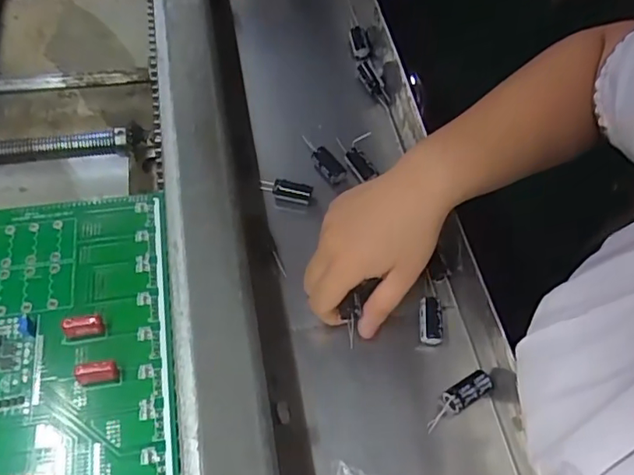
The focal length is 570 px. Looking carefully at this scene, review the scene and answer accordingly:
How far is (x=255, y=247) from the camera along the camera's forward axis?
1.391 feet

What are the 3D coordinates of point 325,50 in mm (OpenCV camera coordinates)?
(8, -187, 565)

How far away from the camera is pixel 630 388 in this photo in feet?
0.802

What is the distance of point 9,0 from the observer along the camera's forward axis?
2.075ft

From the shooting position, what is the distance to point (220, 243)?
368 mm

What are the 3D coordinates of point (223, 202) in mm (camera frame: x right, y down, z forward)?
(-63, -24, 385)

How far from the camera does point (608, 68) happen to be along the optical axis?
0.362m

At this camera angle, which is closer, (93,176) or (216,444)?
(216,444)

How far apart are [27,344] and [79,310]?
0.033m

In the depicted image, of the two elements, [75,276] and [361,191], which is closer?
[75,276]

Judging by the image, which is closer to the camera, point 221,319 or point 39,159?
point 221,319

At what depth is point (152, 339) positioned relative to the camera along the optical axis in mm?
339

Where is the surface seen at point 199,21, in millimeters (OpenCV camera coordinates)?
(-101, -185, 484)

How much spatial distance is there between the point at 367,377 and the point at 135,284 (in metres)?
0.177

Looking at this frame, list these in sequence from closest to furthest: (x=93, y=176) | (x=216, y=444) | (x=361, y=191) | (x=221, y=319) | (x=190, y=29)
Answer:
1. (x=216, y=444)
2. (x=221, y=319)
3. (x=361, y=191)
4. (x=190, y=29)
5. (x=93, y=176)

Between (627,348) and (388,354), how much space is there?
186mm

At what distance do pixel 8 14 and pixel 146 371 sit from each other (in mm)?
496

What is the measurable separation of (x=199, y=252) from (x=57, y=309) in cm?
9.0

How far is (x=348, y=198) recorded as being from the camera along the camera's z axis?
398 mm

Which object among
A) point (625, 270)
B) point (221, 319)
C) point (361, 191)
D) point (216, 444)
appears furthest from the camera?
point (361, 191)

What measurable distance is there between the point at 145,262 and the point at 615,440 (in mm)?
277

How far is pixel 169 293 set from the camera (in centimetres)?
35.4

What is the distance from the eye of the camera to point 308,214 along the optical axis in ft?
1.511
